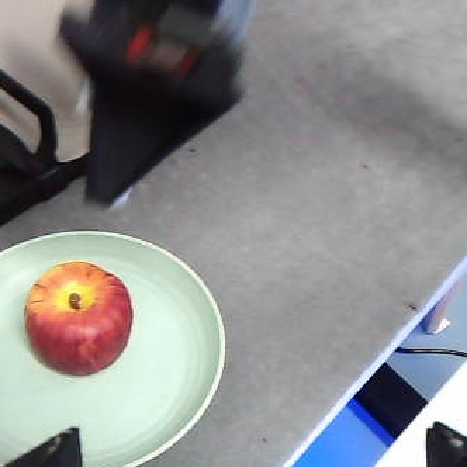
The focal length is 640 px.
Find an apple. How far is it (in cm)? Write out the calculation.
Pixel: (78, 303)
Endpoints: (78, 262), (78, 374)
Size in pixels = 374 - 262 = 112 px
Physical size ≈ 7.5 cm
Depth = focal length · physical size / size in pixels = 640 · 7.5 / 112 = 42.9 cm
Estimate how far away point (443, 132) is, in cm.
65.3
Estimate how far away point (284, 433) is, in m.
0.455
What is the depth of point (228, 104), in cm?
27.8
